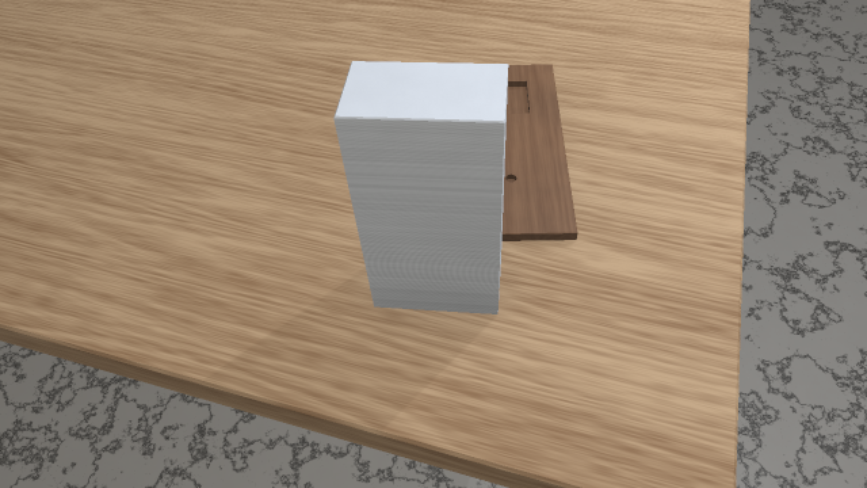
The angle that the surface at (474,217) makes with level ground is 90°.
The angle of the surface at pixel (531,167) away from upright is 90°.
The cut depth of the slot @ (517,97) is 0.6 cm.
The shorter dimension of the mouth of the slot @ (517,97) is 1.9 cm.
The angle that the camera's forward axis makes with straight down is 40°.
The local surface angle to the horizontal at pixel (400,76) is 0°.
